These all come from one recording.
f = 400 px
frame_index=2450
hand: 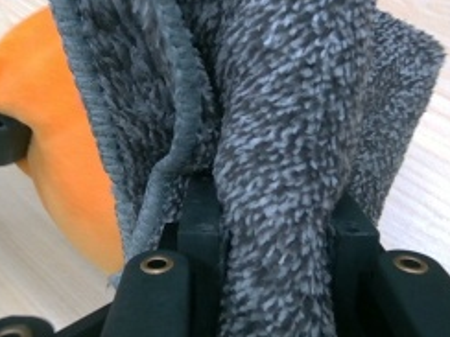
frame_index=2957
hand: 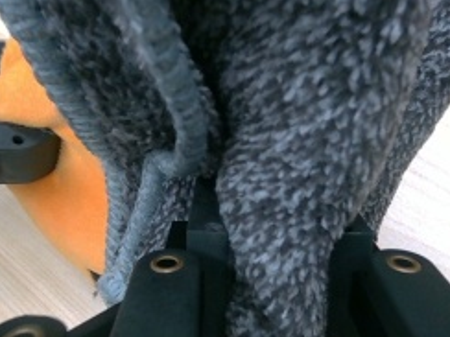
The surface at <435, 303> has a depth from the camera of 6 cm.
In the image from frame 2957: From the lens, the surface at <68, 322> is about 19 cm away.
